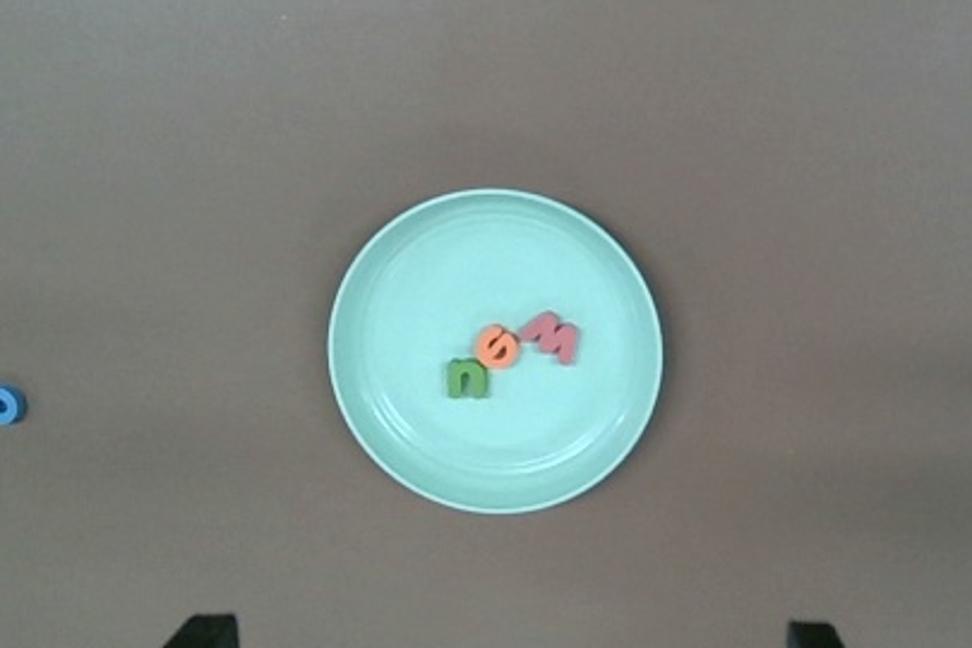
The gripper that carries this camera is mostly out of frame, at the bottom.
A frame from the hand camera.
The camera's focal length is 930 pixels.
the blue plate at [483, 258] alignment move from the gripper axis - Left by 0.044 m, up by 0.041 m.
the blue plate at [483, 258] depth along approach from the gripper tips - 0.401 m.
